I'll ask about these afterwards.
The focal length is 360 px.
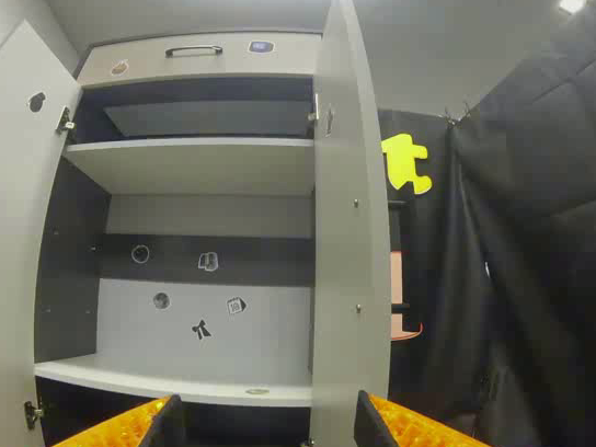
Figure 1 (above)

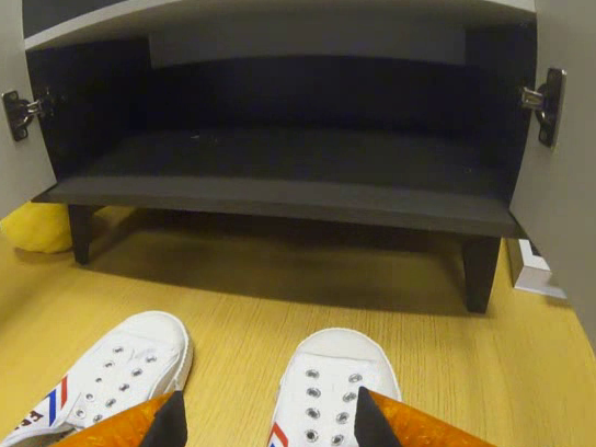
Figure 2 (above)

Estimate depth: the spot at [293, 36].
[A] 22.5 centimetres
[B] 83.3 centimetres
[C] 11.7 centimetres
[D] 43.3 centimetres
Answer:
[D]
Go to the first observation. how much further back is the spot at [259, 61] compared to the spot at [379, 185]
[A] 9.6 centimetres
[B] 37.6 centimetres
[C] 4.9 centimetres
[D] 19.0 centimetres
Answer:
[B]
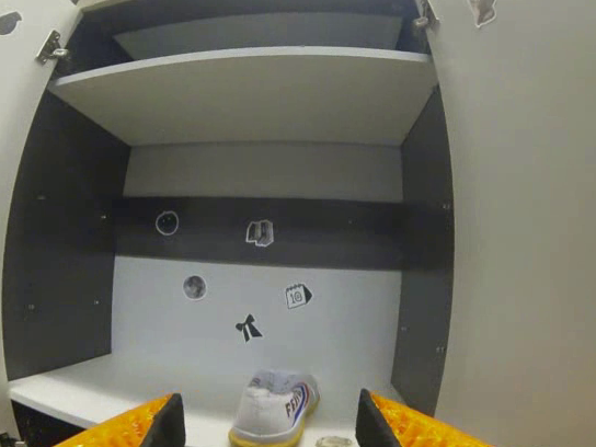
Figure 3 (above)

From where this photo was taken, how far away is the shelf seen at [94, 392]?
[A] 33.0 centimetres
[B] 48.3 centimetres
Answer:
[A]
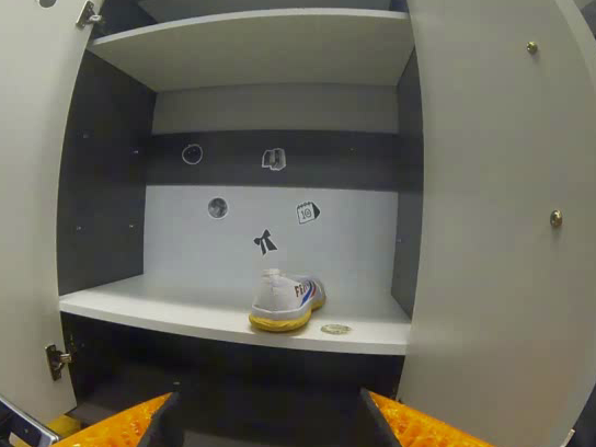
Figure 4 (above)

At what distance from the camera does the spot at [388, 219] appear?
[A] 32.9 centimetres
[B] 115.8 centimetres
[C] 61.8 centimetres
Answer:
[C]
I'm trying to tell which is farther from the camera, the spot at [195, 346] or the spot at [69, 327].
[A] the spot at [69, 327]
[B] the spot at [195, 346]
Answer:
[B]
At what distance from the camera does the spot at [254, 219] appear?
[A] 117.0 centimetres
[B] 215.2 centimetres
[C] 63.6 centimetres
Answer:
[C]
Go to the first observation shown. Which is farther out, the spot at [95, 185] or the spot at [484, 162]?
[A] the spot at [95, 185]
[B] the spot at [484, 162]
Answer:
[B]
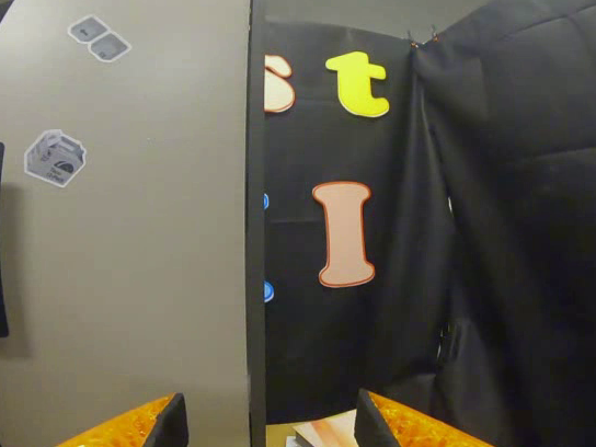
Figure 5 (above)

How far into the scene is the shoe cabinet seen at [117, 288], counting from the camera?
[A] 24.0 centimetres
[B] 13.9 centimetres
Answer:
[A]
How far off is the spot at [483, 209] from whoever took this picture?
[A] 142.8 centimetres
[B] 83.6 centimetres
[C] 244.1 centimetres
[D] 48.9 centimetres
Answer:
[B]
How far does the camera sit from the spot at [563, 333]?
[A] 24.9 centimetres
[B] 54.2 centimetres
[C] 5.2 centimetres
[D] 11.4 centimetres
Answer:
[B]
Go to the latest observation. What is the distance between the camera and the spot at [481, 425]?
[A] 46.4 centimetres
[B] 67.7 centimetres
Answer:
[B]
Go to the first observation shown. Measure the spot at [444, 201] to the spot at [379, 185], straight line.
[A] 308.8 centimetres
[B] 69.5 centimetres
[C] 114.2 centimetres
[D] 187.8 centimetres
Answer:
[C]
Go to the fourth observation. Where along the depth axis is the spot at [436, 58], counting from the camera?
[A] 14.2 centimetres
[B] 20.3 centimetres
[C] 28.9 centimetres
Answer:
[C]
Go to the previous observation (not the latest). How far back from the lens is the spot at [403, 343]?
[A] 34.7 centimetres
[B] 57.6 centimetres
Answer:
[A]
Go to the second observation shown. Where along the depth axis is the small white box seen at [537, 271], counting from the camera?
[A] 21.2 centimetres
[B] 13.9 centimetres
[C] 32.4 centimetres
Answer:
[C]
